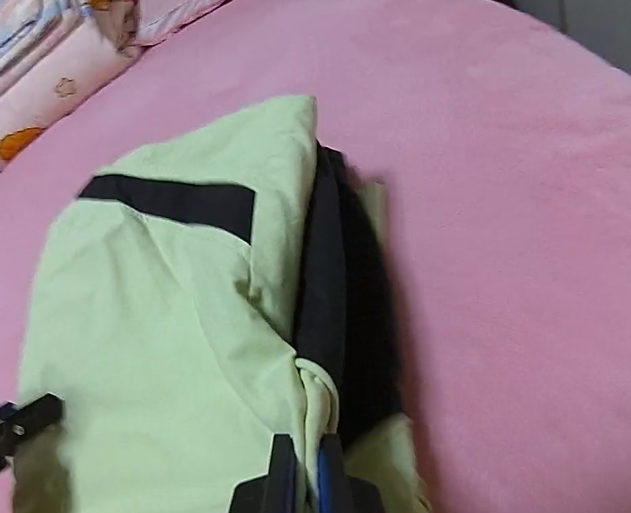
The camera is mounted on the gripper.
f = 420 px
Operator: distance from camera to the point at (30, 158) (cm)?
Robot: 92.6 centimeters
Operator: does the point at (512, 484) sit closer to the lens than the point at (470, 371) does
Robot: yes
Operator: How far is the point at (502, 101) from me, looking through this camera (cm)?
Robot: 32.3 centimeters
